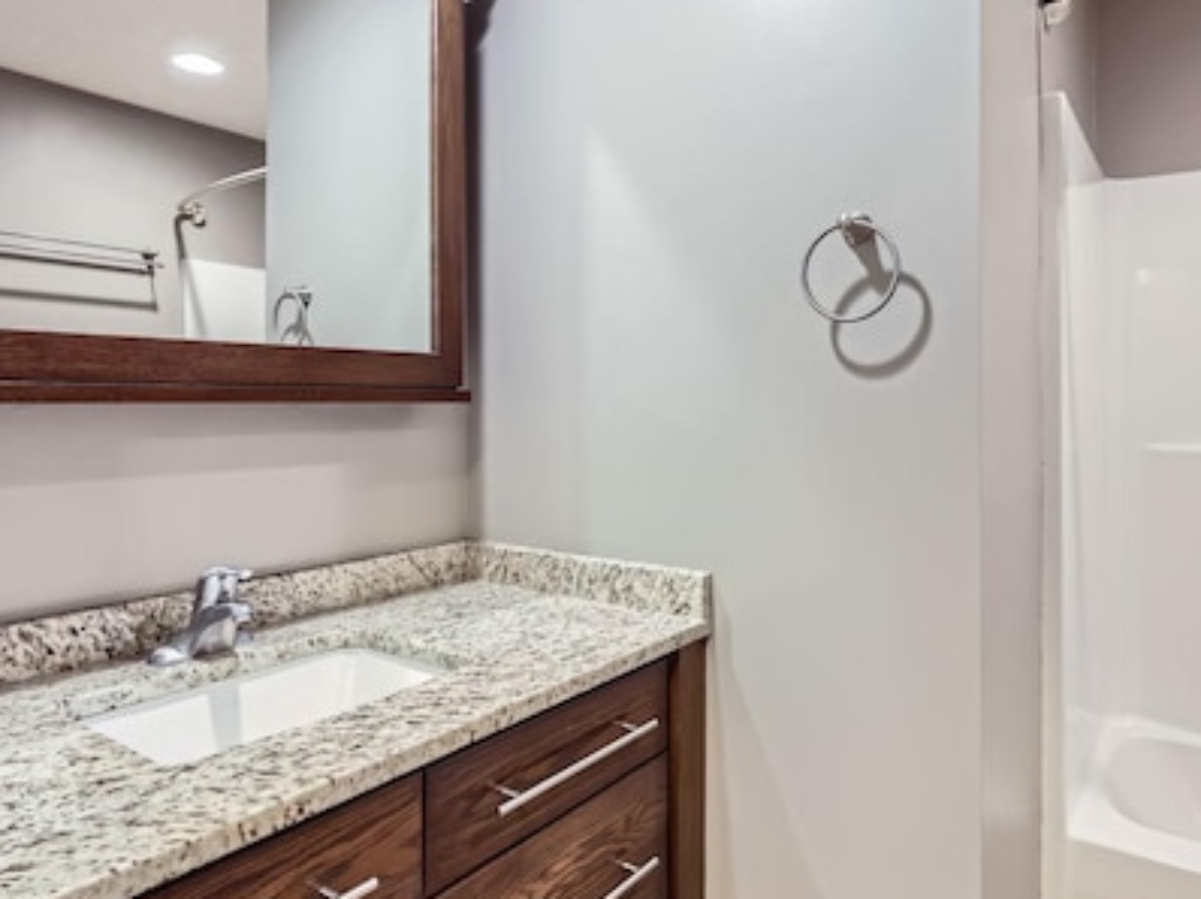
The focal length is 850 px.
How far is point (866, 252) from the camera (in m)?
1.334
